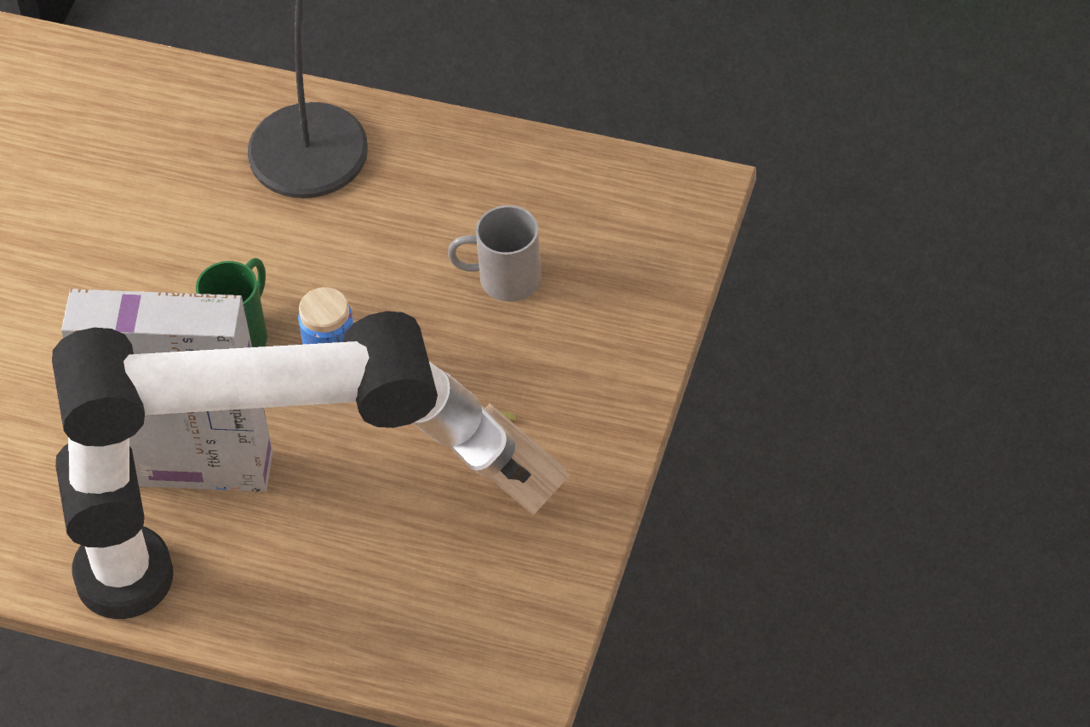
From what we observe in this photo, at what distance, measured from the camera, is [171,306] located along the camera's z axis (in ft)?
11.021

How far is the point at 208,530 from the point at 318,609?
176 mm

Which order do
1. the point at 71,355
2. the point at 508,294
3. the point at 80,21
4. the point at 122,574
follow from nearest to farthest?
the point at 71,355
the point at 122,574
the point at 508,294
the point at 80,21

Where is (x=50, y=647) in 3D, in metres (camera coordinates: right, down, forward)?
(-0.728, 0.419, 4.450)

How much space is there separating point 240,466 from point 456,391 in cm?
33.8

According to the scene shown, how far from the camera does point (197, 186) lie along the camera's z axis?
3.863 metres

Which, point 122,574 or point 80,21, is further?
point 80,21

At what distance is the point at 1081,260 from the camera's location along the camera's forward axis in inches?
188.69

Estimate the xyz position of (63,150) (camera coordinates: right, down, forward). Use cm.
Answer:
(-62.3, -27.6, 390.8)

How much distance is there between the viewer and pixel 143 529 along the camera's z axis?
3518mm

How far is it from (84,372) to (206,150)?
776 millimetres

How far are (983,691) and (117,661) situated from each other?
126.0 cm

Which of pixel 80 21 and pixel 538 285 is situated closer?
pixel 538 285

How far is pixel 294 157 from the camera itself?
3861mm

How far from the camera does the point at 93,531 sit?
3.347m

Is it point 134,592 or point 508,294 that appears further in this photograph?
point 508,294

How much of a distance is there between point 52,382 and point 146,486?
0.202m

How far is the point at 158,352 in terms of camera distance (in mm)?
3367

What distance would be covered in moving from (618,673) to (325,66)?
1.280 metres

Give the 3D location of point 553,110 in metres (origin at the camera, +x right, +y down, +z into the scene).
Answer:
(0.015, -0.421, 5.021)

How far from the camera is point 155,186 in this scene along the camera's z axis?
12.685ft

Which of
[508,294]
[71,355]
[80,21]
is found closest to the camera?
[71,355]

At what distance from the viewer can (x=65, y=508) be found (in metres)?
3.334
